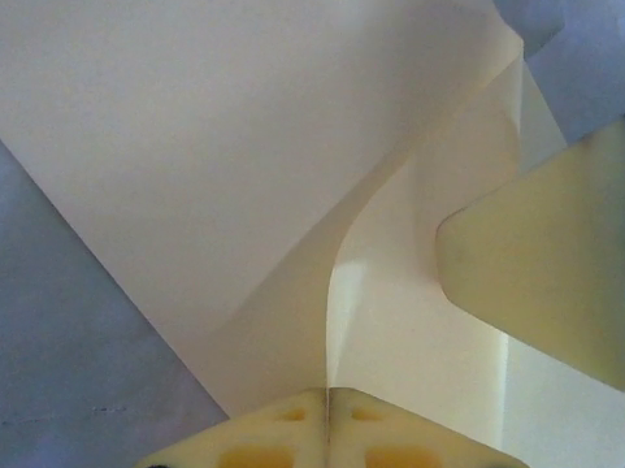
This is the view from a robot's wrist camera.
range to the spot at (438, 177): 10.7 cm
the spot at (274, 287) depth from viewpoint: 9.3 cm
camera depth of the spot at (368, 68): 10.1 cm
